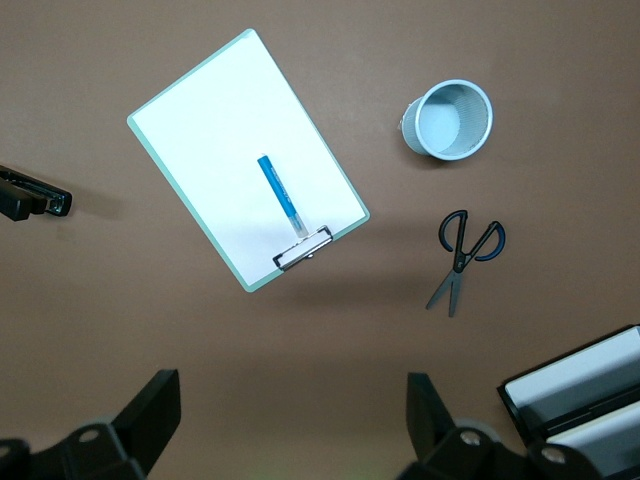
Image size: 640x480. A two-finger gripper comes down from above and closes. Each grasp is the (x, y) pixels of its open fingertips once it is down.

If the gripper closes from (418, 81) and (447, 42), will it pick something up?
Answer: No

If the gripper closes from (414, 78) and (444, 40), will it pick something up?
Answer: No

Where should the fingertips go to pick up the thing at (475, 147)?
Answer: [[424, 86], [428, 162]]

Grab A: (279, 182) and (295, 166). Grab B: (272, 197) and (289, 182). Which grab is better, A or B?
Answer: B

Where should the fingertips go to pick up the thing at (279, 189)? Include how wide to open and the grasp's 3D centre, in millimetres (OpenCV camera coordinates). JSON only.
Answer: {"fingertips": [[268, 195], [291, 184]], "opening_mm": 37, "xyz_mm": [-61, -74, 558]}

